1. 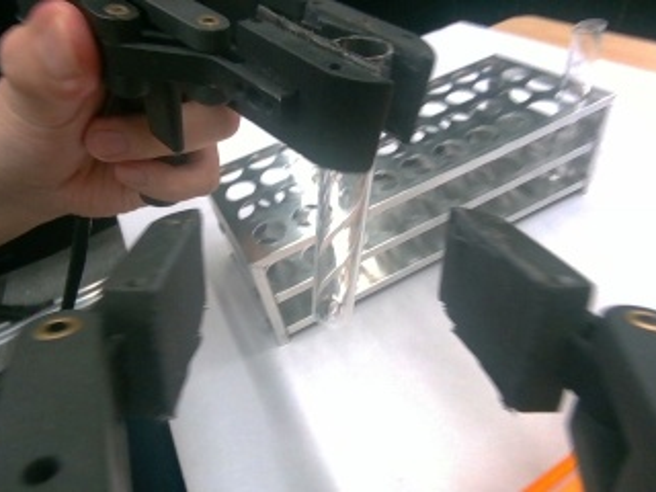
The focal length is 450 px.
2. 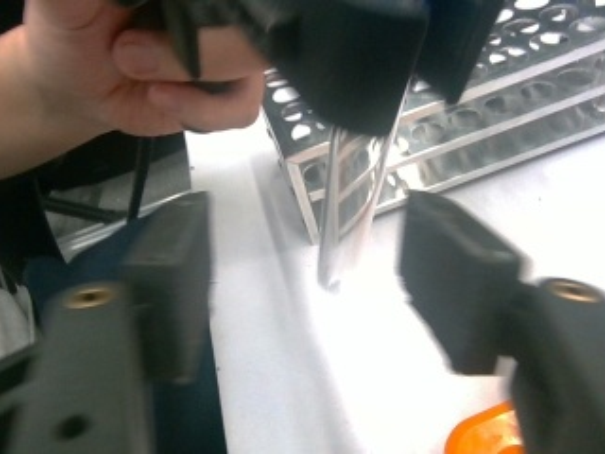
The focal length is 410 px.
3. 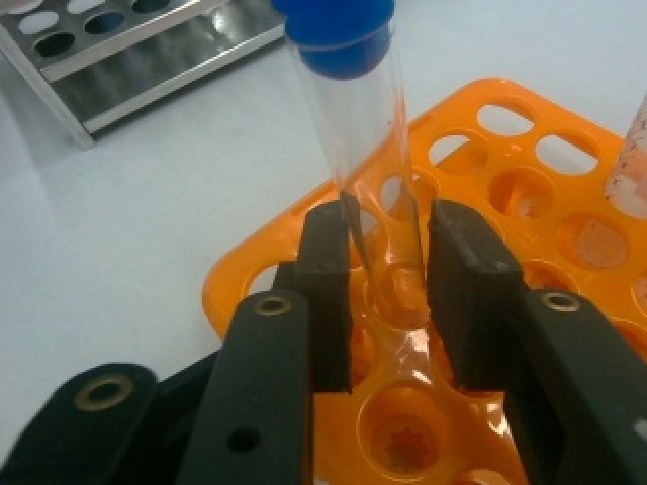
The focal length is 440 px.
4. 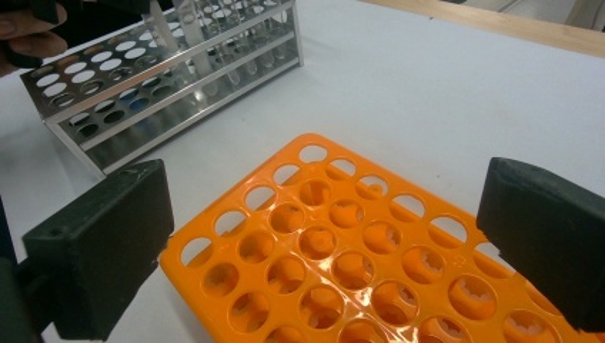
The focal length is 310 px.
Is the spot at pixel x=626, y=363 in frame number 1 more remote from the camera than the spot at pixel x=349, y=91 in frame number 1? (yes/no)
No.
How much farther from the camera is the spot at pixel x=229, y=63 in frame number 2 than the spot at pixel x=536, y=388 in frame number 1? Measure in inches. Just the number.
2.3
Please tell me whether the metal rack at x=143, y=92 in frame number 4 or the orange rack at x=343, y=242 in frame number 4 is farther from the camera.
metal rack
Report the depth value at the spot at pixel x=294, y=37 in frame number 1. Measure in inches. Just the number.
4.1
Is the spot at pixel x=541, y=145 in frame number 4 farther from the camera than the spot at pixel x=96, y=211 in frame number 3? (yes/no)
Yes.
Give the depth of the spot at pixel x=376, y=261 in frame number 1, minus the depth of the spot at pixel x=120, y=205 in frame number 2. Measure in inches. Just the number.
-43.7
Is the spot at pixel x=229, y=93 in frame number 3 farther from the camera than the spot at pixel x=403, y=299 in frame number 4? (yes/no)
Yes.
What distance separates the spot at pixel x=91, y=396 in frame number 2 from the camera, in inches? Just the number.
2.0
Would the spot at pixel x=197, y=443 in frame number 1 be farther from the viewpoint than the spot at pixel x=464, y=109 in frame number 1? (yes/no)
No.
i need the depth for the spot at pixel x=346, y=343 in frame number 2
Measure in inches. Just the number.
8.5
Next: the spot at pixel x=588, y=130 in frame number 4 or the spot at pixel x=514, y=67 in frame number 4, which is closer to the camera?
spot at pixel x=588, y=130 in frame number 4
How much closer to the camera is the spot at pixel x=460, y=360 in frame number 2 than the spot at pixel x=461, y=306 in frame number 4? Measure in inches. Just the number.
1.7
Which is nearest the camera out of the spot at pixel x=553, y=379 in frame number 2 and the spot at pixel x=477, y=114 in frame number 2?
spot at pixel x=553, y=379 in frame number 2
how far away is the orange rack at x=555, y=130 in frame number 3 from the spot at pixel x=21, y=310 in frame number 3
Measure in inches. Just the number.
8.1
